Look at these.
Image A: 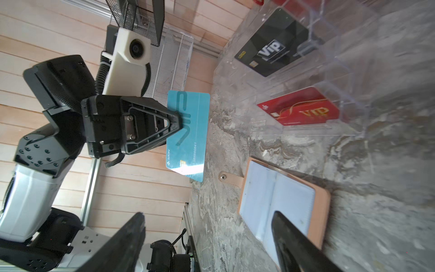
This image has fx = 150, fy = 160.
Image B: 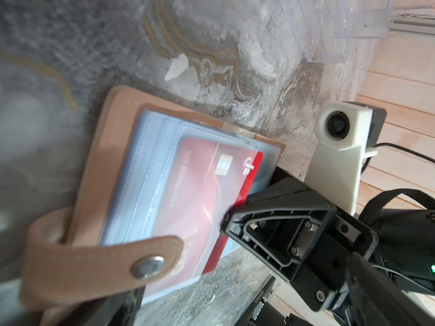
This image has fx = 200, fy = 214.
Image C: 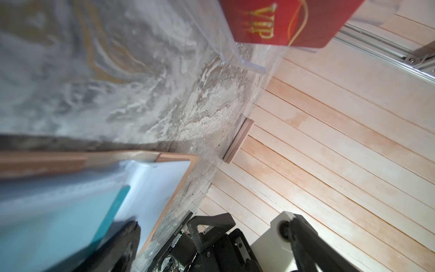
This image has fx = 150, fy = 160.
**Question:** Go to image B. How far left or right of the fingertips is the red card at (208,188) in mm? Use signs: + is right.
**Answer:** -18

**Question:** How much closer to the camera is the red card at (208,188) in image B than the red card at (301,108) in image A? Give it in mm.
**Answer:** 58

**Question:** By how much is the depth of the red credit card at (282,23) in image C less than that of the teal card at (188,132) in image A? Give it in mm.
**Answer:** 81

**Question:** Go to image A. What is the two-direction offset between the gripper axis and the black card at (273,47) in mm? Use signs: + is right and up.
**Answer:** 73, 92

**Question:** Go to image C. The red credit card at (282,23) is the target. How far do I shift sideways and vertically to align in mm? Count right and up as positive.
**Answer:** 35, 102

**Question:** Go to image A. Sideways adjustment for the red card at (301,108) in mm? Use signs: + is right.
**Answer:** 106

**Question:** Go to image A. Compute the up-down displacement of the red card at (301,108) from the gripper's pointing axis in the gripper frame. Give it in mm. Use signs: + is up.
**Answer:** 36

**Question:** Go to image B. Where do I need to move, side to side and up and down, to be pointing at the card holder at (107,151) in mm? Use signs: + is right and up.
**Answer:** -43, 58

